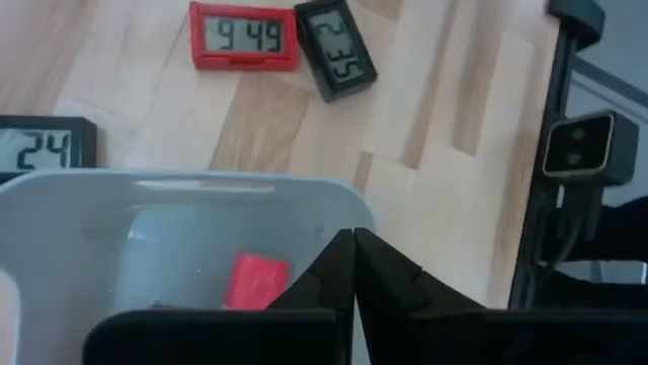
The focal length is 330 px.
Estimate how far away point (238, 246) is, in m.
0.196
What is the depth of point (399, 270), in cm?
7.4
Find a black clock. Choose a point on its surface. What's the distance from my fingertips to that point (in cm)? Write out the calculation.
Where the fingertips would meet: pixel (356, 243), depth ≈ 11.0 cm
Black clock: pixel (331, 42), depth ≈ 21.4 cm
Forward = object depth - fingertip depth = 21.4 - 11.0 = 10.4 cm
Right of the fingertips ≈ -0.6 cm
Down from the fingertips ≈ -11.3 cm
Total distance = sqrt(forward^2 + right^2 + down^2) = sqrt(10.4^2 + (-0.6)^2 + (-11.3)^2) = 15.4 cm
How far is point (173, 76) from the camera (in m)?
0.198
